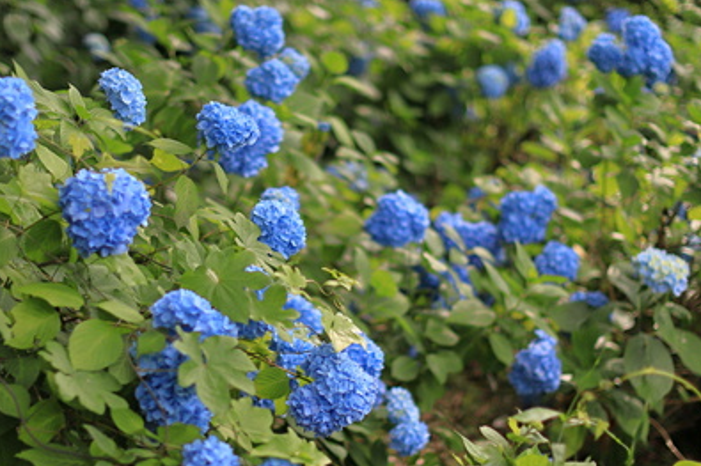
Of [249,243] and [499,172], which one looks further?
[499,172]

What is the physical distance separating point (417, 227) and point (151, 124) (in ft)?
2.62

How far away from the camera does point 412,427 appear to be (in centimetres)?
246

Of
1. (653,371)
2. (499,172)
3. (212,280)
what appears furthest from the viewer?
(499,172)

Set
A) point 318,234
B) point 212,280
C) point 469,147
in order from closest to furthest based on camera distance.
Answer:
point 212,280
point 318,234
point 469,147

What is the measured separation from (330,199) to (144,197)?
1.69m

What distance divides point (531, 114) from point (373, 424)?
2.54 metres

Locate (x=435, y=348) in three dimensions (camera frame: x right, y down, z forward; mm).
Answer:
(248, 336, 2943)

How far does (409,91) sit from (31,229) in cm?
314

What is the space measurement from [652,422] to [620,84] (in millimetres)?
1069

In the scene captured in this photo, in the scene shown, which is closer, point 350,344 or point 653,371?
point 350,344

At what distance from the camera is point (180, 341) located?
149 cm

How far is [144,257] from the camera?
1850mm

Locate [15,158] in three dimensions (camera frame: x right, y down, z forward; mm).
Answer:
(-551, -123, 1649)

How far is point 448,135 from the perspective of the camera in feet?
15.6

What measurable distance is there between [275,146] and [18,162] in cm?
84

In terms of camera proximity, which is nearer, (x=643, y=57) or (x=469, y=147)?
(x=643, y=57)

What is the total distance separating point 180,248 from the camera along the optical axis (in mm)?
1767

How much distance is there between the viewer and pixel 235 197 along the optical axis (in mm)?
2742

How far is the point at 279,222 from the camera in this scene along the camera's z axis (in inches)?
77.4

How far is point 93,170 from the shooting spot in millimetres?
1645

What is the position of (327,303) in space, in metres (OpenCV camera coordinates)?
(-0.05, 0.14, 2.02)

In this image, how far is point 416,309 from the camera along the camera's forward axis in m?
3.02
